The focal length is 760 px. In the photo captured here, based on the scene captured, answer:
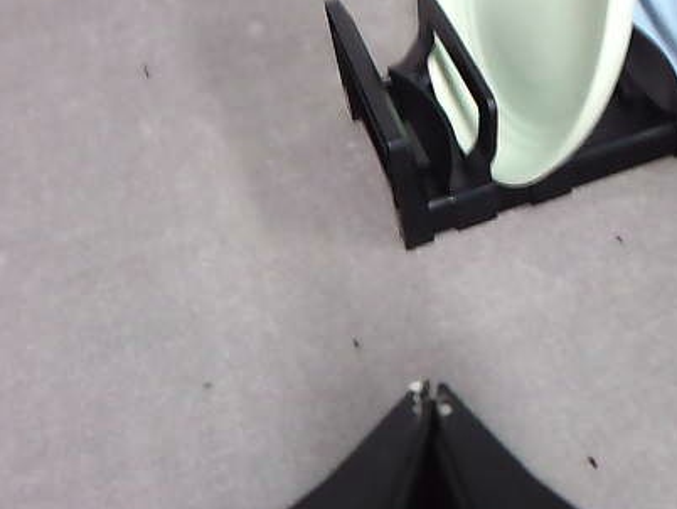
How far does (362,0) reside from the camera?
54.8 cm

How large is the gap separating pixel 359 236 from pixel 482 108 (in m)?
0.102

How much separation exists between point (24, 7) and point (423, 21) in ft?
1.104

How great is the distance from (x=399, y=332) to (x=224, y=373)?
89mm

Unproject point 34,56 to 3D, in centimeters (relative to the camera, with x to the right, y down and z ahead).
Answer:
(-21.2, -13.9, 57.1)

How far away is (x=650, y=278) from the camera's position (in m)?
0.374

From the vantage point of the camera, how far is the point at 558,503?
0.288ft

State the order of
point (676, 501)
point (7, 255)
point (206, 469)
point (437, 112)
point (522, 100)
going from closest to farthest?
point (676, 501)
point (206, 469)
point (522, 100)
point (437, 112)
point (7, 255)

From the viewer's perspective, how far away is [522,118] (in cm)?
38.7

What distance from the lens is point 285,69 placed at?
0.518 metres

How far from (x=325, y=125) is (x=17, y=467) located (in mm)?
250

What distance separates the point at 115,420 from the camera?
0.386 metres

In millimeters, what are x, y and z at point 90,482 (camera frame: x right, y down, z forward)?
(-113, 105, 369)

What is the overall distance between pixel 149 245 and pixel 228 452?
140mm

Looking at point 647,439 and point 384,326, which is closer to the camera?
point 647,439

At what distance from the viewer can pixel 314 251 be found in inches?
16.69

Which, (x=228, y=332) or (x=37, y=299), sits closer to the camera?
(x=228, y=332)

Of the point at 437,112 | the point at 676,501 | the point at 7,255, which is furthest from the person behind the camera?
the point at 7,255

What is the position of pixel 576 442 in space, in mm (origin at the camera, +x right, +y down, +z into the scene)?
(106, 84, 333)

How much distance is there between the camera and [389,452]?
103 millimetres

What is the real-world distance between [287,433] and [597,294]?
0.167m

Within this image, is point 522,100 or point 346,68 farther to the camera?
point 346,68

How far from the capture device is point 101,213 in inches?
18.46
